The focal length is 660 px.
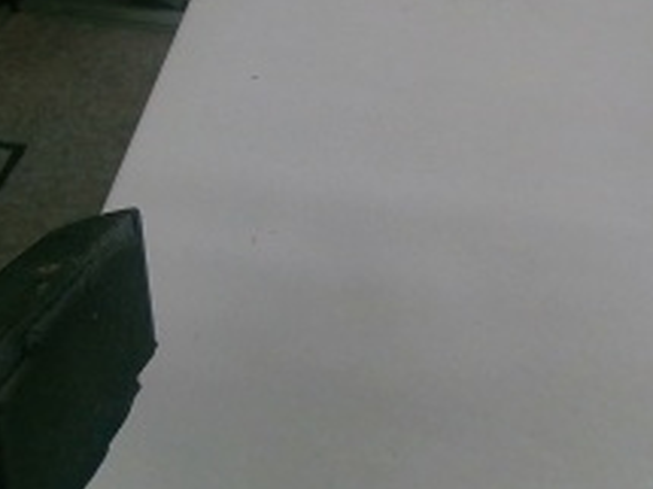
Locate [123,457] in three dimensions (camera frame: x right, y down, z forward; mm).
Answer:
(-44, 46, 147)

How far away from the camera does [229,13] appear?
0.246 m

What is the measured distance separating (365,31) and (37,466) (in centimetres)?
20.8

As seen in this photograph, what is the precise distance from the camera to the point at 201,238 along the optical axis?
184 millimetres

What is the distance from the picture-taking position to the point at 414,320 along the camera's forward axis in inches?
6.74

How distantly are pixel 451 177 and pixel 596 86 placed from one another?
0.077 metres

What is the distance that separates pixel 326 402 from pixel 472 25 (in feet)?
0.537

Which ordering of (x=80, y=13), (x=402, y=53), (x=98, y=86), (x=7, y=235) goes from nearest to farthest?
(x=402, y=53)
(x=7, y=235)
(x=98, y=86)
(x=80, y=13)

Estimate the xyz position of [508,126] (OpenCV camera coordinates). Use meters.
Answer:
(0.062, -0.040, 0.218)

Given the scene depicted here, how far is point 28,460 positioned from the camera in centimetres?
6.7

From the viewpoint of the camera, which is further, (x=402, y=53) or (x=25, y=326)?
(x=402, y=53)

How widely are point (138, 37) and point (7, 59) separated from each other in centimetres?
23.6

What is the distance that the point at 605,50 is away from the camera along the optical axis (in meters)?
0.246

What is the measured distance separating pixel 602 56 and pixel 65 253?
22.4cm

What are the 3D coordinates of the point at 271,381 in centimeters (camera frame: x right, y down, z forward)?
(-1.3, 3.2, 15.9)

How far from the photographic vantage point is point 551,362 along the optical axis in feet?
0.542

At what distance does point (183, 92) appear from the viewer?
218 millimetres

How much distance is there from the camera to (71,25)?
4.351 feet

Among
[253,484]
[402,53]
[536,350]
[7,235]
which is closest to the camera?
[253,484]

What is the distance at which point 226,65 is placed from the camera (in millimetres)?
228

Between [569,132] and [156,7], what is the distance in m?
1.309

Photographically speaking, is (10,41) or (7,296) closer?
(7,296)

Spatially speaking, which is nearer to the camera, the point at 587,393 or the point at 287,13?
the point at 587,393
